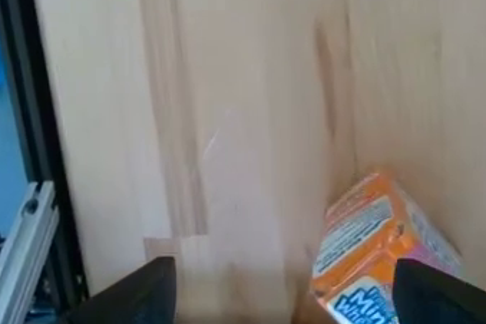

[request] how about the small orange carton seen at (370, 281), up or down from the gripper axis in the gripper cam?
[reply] Camera frame says down.
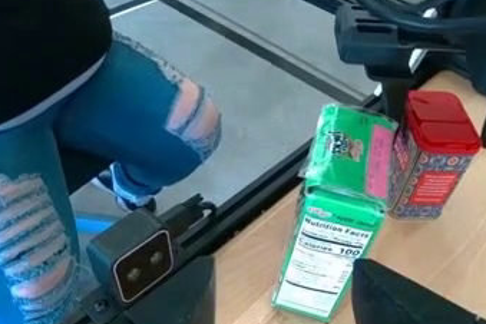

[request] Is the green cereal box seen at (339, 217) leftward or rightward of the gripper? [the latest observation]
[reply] I'd say right.
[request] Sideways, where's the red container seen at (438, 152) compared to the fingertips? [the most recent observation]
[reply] 124 mm right, roughly.
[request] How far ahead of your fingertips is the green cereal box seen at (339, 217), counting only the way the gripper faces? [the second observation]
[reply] 119 mm ahead.
